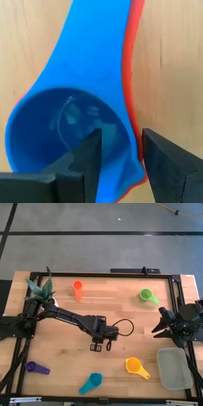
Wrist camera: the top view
how far to the blue cup near [63, 121] from the fingertips

2.1 inches

